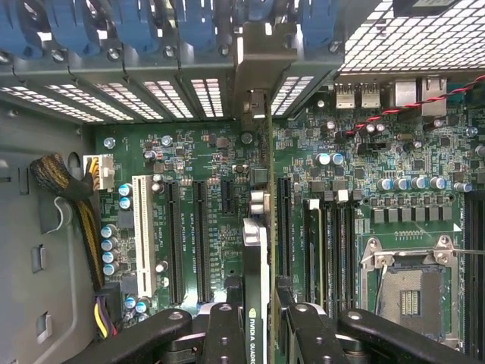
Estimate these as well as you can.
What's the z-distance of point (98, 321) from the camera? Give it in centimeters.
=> 19.0 centimeters
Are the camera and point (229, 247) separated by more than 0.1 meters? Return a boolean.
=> true
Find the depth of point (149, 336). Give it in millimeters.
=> 87 millimeters
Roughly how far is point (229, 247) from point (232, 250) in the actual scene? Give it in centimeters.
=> 0.3 centimeters
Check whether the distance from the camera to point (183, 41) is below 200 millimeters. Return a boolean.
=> true
